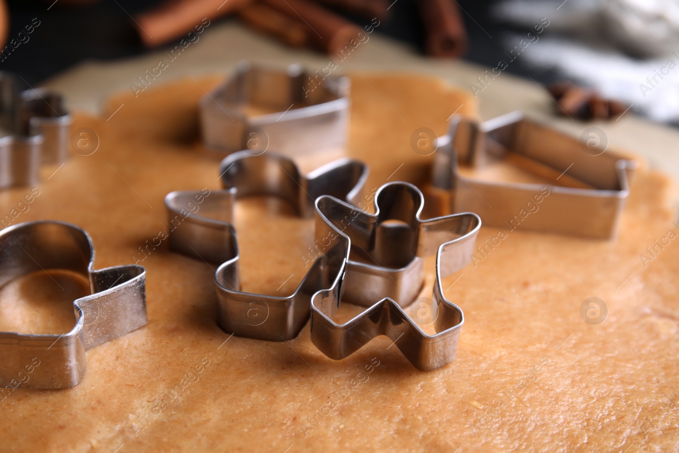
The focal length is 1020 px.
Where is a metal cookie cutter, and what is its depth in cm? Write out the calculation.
Position in the image: (541, 161)
Opposite edges: (437, 153), (624, 200)
Span in pixels = √((624 − 437)² + (200 − 153)²) = 193 px
Real span ≈ 4.9 cm
Distance from the camera = focal length × real span ÷ span in pixels = 1020 × 4.9 ÷ 193 = 25.9 cm
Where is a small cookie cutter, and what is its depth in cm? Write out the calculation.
Position in the image: (223, 241)
Opposite edges: (227, 330), (286, 157)
Span in pixels = √((286 − 227)² + (330 − 157)²) = 183 px
Real span ≈ 4.1 cm
Distance from the camera = focal length × real span ÷ span in pixels = 1020 × 4.1 ÷ 183 = 22.9 cm
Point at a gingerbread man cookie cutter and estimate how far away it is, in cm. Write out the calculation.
Position in the image: (391, 274)
Opposite edges: (384, 334), (402, 182)
Span in pixels = √((402 − 384)² + (334 − 182)²) = 153 px
Real span ≈ 3.3 cm
Distance from the camera = focal length × real span ÷ span in pixels = 1020 × 3.3 ÷ 153 = 22.0 cm
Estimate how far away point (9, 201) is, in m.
0.247
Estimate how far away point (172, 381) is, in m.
0.203
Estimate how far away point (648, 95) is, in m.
0.312
